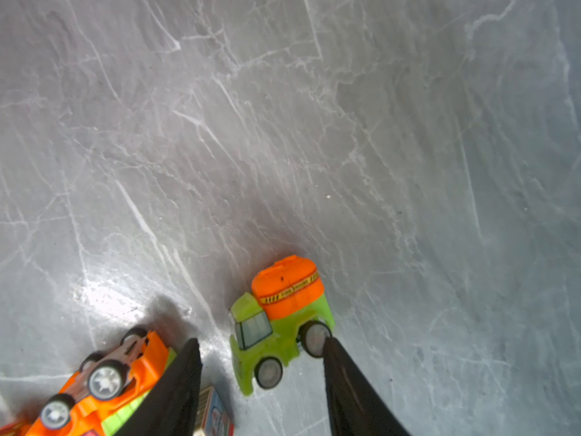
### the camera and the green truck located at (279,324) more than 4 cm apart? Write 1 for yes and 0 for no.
1

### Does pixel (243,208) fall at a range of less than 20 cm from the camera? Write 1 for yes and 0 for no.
1

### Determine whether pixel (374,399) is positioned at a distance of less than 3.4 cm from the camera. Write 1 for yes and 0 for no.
0

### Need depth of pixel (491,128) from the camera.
14.7 cm

